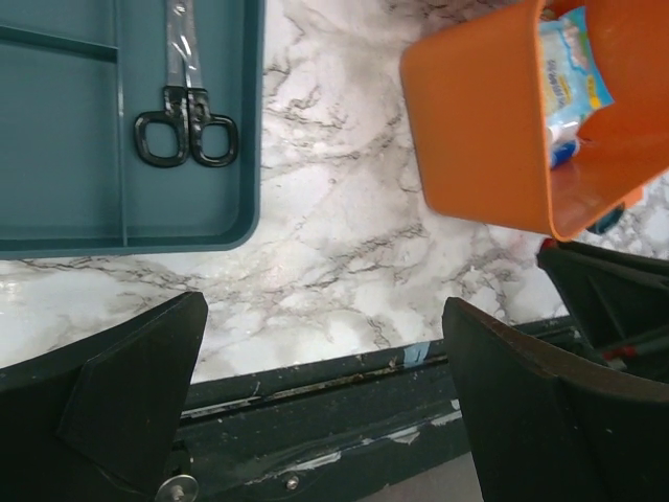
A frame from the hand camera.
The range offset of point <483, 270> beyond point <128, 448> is 337 mm.
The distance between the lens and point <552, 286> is 510 mm.
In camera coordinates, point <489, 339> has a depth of 102 mm.
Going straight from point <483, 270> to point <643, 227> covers 361 mm.
